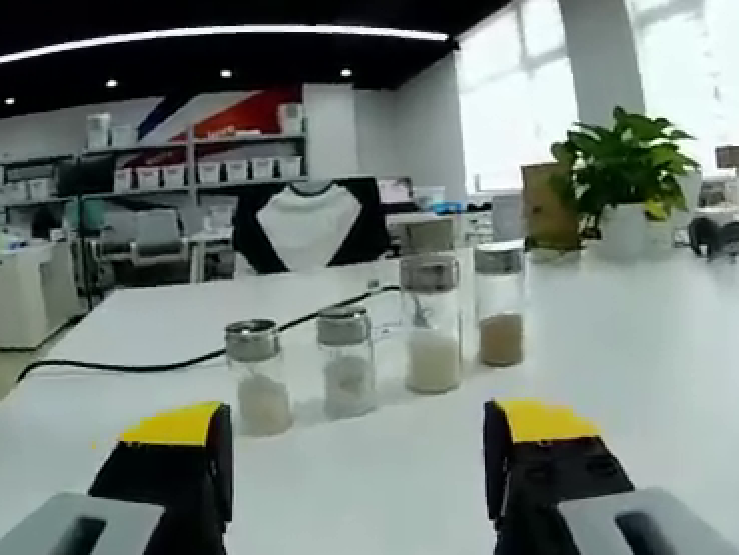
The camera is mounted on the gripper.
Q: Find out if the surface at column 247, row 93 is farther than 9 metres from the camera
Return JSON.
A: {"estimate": false}
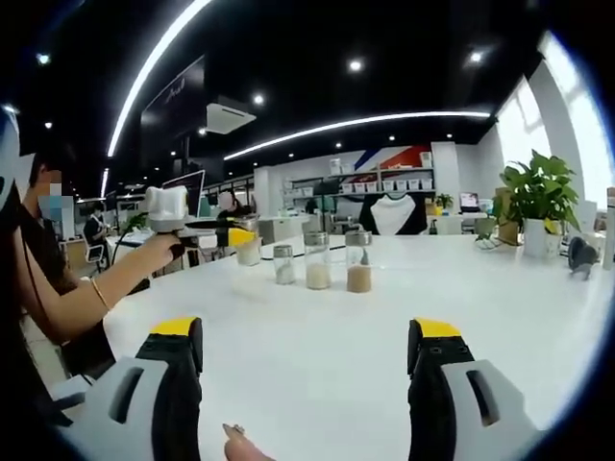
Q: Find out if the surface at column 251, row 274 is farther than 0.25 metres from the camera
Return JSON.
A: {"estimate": true}
